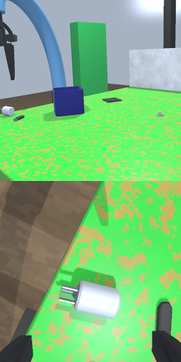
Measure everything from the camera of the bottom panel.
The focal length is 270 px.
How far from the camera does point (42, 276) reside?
3.384ft

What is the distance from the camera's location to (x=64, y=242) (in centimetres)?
101.0

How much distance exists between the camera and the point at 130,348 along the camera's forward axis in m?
0.298

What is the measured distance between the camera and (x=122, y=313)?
0.948ft

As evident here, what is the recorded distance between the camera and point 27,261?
1016 millimetres

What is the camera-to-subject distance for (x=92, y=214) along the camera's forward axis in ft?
0.869

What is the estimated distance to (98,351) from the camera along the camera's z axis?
11.68 inches

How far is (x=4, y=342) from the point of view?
1078 mm

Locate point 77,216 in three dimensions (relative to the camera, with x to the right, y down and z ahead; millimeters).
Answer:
(-48, -199, 992)

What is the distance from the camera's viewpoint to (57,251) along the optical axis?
1015 mm
